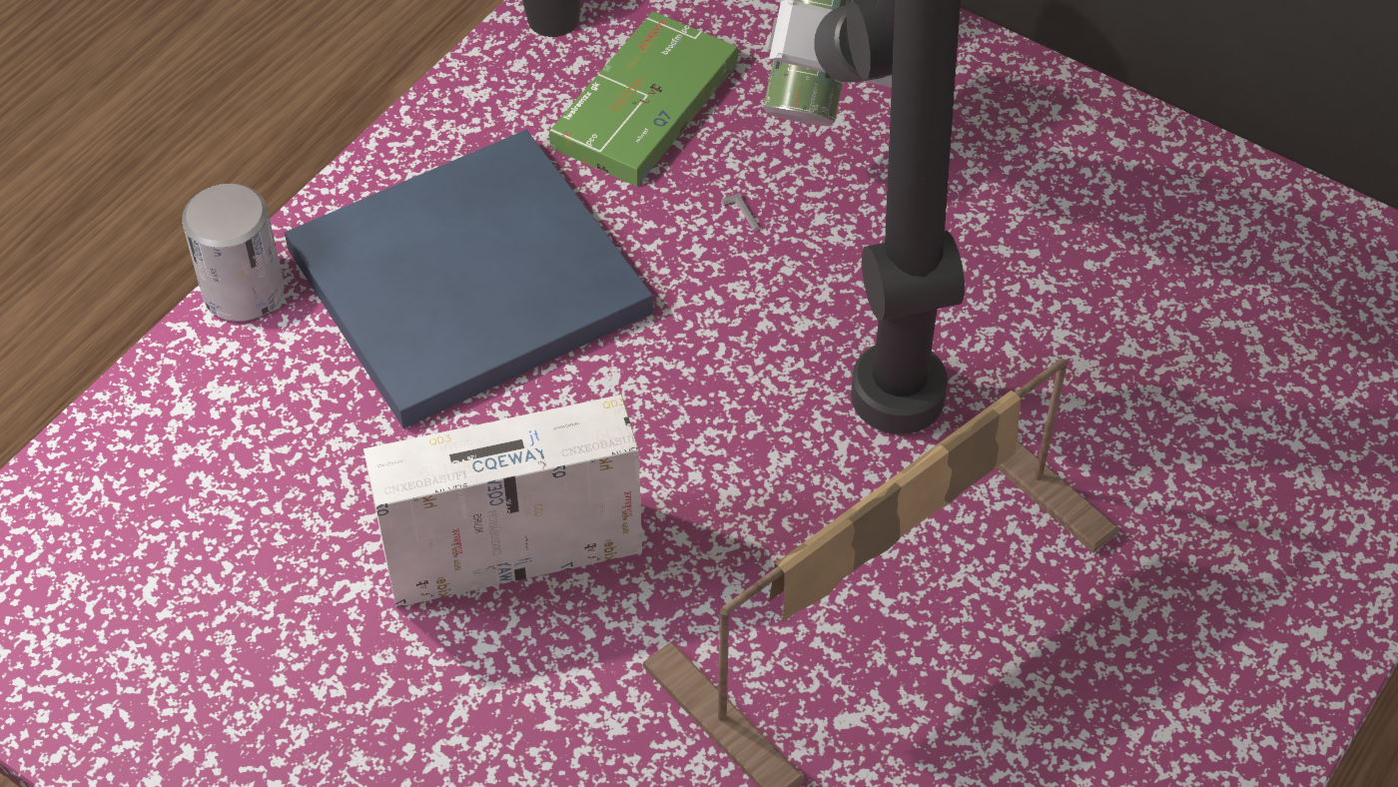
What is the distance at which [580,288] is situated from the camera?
6.644 ft

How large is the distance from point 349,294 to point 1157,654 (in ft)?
2.53

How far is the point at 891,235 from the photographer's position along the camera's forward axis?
180.0cm

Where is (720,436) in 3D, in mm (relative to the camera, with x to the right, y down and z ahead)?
(19, 38, 1960)

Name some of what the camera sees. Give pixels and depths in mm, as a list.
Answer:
- hex key [743, 208]: 2111 mm

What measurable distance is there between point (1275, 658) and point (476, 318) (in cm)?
74.3

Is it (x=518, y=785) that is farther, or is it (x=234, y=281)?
(x=234, y=281)

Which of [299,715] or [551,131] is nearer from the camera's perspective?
[299,715]

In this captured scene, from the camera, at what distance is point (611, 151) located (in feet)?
6.98

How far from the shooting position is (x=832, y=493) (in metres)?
1.92

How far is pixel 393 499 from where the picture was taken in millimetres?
1739

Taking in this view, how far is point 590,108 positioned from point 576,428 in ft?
1.59

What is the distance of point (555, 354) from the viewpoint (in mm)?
2005

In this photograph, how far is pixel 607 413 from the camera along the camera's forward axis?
1.79 meters

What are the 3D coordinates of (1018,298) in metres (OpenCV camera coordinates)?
(0.290, -0.087, 2.054)

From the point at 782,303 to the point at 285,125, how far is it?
1.43 metres

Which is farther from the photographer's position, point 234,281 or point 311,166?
point 311,166

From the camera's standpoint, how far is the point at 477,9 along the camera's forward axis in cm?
342.0
